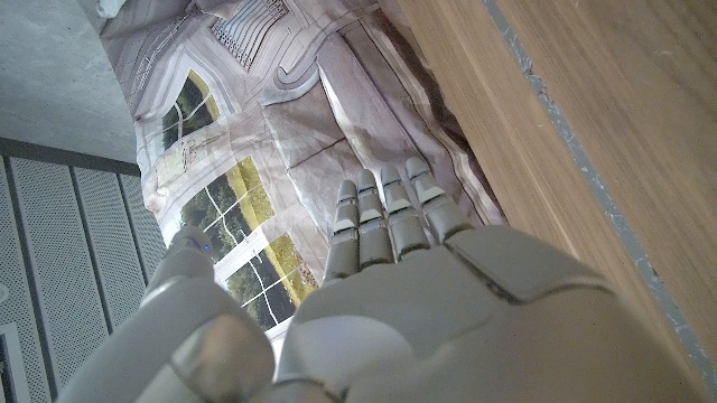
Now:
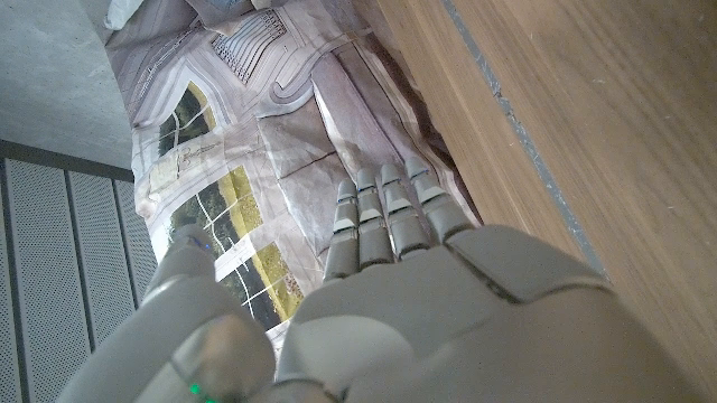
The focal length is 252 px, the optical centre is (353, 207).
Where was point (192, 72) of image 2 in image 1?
[191, 59]
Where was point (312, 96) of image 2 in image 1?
[318, 81]
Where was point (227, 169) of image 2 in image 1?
[235, 160]
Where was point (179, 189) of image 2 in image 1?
[188, 183]
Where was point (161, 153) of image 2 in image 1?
[166, 146]
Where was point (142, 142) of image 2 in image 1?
[146, 135]
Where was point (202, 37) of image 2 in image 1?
[200, 22]
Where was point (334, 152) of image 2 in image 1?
[343, 139]
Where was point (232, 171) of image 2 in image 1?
[240, 162]
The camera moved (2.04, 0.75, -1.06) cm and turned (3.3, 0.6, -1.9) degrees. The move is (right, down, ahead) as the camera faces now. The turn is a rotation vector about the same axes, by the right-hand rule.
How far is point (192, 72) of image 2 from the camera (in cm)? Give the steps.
Same point in image 1: (191, 59)
Lens distortion: small, but non-square pixels can throw off triangulation
Estimated depth ≈ 70.0 cm
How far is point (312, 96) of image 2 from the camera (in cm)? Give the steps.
Same point in image 1: (318, 81)
Lens distortion: small, but non-square pixels can throw off triangulation
Estimated depth ≈ 61.4 cm
